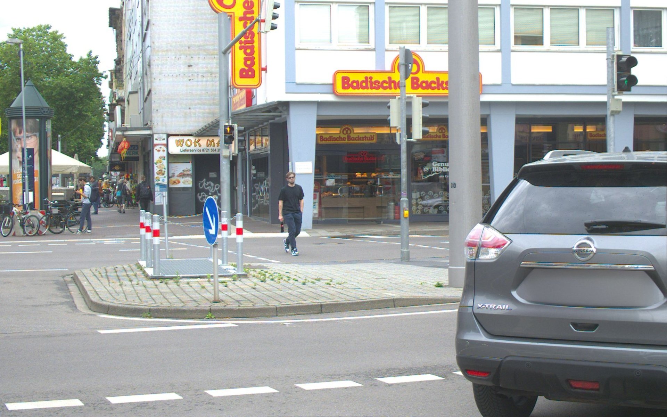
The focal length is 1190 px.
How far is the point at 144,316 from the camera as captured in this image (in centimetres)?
1414

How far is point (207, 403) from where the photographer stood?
827 cm

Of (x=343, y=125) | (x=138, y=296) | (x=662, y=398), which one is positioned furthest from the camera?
(x=343, y=125)

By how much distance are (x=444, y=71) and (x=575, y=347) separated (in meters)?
29.5

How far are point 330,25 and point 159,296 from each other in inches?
812

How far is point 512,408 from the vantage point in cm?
656

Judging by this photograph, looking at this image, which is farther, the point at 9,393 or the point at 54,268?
the point at 54,268

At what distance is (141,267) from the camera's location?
836 inches

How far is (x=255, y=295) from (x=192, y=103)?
33685 mm

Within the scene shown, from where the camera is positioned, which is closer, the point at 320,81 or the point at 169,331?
the point at 169,331

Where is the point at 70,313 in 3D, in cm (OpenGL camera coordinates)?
(-319, -133, -1455)

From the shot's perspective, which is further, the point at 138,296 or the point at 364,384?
the point at 138,296

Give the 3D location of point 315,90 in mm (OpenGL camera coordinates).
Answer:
(-454, 3295, -34719)

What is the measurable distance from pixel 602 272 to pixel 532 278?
1.24 feet

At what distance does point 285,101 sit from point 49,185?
12.0m

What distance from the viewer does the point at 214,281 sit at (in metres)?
17.7

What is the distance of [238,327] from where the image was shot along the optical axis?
42.2 feet

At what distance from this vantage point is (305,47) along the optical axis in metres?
34.7

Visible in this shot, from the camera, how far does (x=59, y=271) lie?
22189mm

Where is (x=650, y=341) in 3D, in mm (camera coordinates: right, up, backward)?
(1592, -680, -5935)

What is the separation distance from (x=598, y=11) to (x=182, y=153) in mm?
19254

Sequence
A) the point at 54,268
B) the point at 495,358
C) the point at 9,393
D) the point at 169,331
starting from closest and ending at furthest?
the point at 495,358
the point at 9,393
the point at 169,331
the point at 54,268

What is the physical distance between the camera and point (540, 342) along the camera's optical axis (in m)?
6.30
